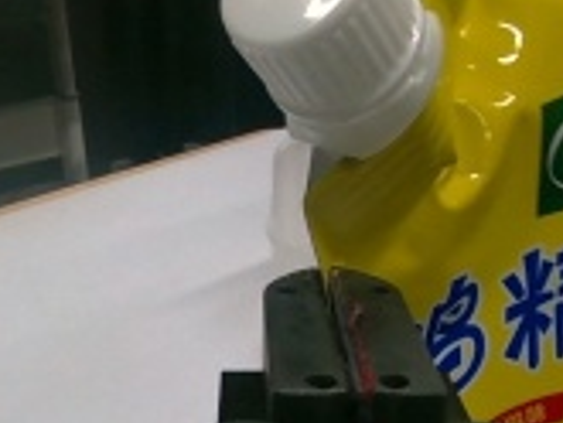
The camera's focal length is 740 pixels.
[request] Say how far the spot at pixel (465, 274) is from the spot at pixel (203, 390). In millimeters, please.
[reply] Around 226mm.
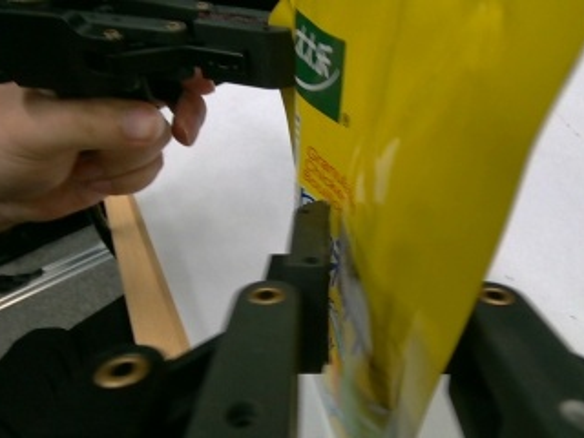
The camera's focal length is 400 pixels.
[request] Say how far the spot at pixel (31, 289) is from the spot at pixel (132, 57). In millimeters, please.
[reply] Around 1304mm.
